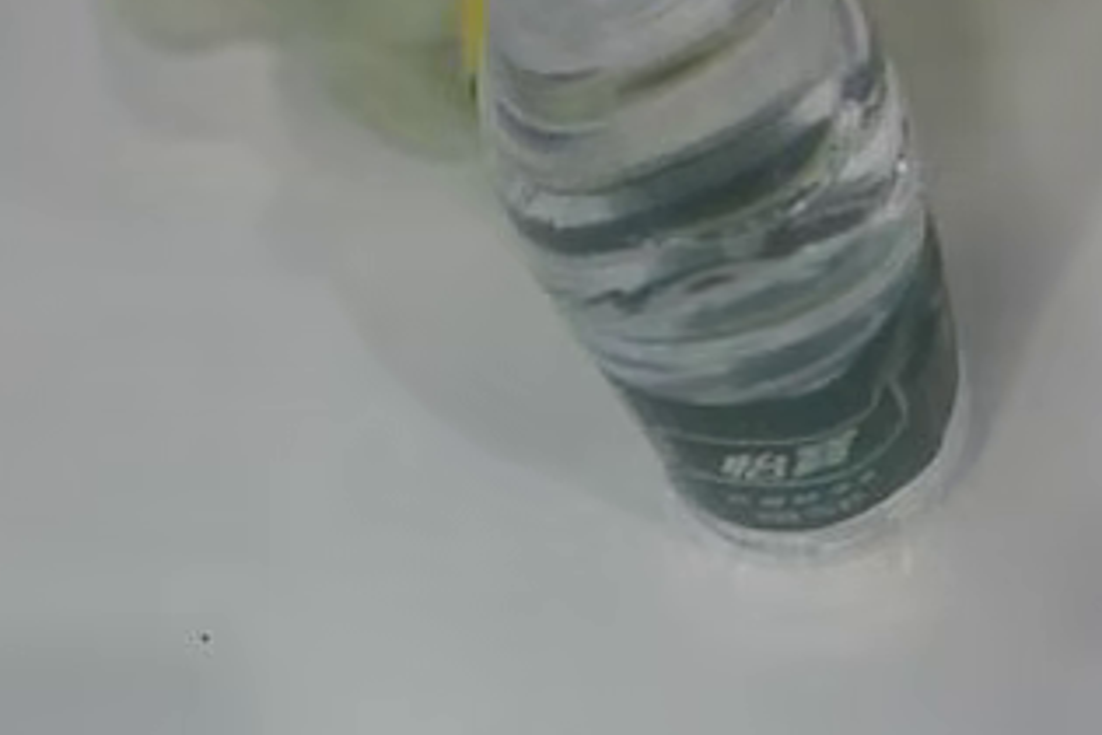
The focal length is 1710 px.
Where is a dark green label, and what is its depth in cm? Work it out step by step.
Location: (795, 463)
Endpoints: (680, 486), (955, 348)
Apparent size = √((955 − 680)² + (486 − 348)²) = 308 px
Physical size ≈ 5.4 cm
Depth = focal length × physical size / apparent size = 1710 × 5.4 / 308 = 30.0 cm
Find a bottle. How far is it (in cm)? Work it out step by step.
Location: (694, 124)
Endpoints: (506, 203), (900, 105)
Apparent size = √((900 − 506)² + (203 − 105)²) = 406 px
Physical size ≈ 5.6 cm
Depth = focal length × physical size / apparent size = 1710 × 5.6 / 406 = 23.6 cm
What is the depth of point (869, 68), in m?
0.233
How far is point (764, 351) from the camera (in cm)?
25.2
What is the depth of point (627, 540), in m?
0.347
